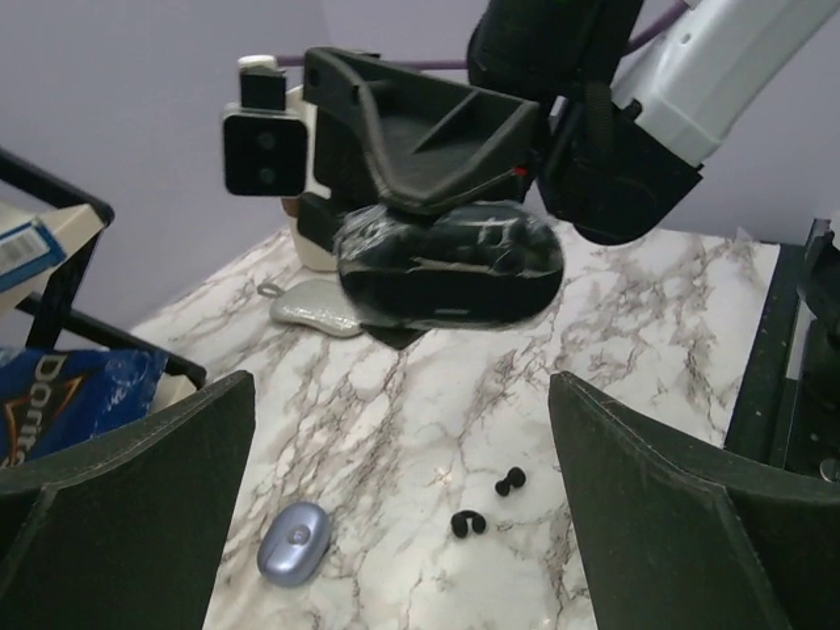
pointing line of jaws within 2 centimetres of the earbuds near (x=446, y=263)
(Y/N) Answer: N
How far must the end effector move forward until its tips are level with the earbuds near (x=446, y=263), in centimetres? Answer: 2.1
